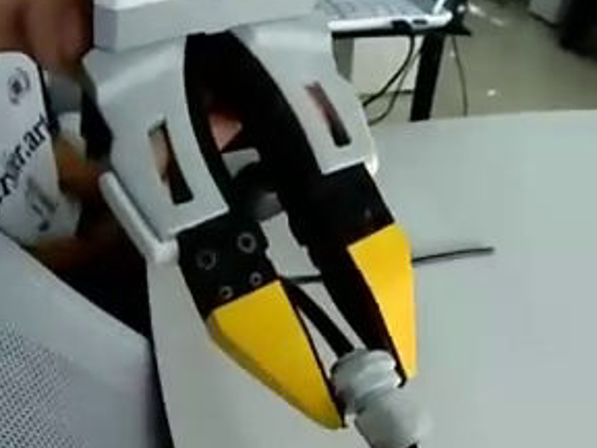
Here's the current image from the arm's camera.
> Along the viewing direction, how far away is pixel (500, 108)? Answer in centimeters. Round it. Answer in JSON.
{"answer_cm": 205}
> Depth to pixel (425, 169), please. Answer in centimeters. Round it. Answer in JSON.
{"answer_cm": 47}
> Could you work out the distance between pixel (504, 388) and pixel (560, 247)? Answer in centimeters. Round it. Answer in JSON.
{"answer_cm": 18}
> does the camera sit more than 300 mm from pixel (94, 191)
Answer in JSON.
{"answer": true}
